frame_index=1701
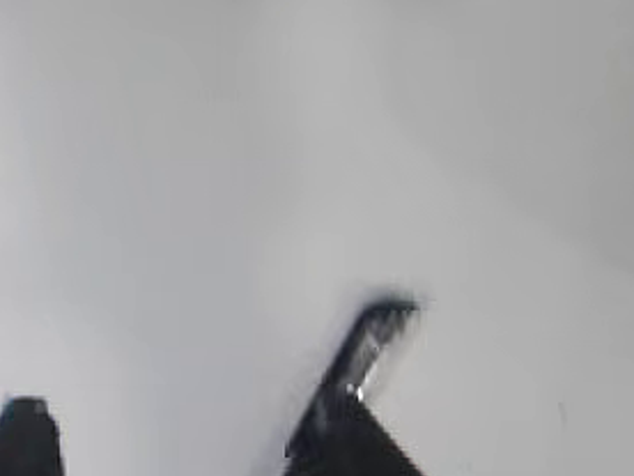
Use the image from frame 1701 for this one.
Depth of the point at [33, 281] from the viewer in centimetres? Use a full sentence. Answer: The point at [33, 281] lies at roughly 30.0 cm from the camera.
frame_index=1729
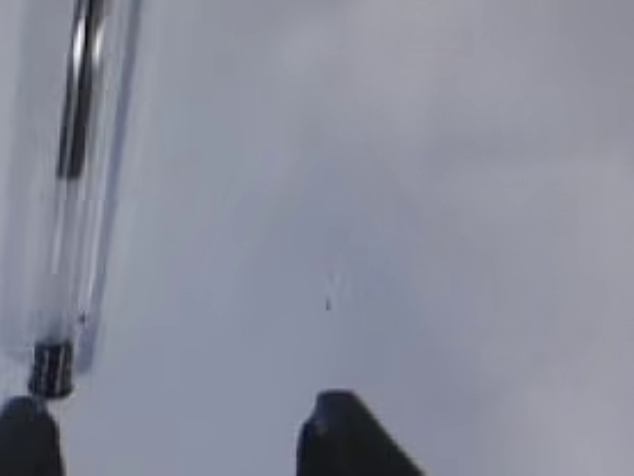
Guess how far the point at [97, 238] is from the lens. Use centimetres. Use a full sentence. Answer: The point at [97, 238] is at a depth of 18.5 cm.
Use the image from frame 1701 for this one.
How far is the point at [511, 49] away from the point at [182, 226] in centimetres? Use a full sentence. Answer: A string stretched from the point at [511, 49] to the point at [182, 226] would measure 9.8 cm.
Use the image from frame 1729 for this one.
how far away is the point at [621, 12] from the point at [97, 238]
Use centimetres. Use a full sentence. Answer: The distance from the point at [97, 238] to the point at [621, 12] is 8.9 cm.
